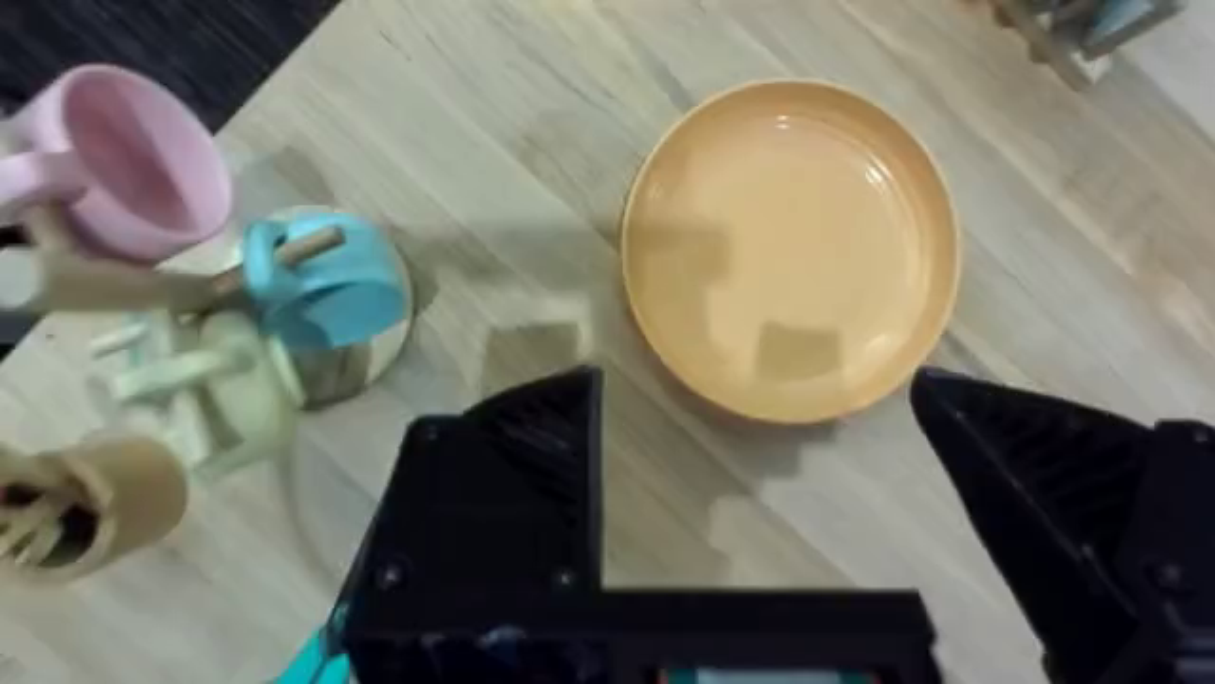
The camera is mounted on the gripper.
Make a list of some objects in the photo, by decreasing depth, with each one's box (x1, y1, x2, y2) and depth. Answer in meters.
- orange plate: [623, 82, 961, 424], 0.378 m
- blue mug: [243, 213, 408, 350], 0.281 m
- pink mug: [0, 65, 234, 262], 0.212 m

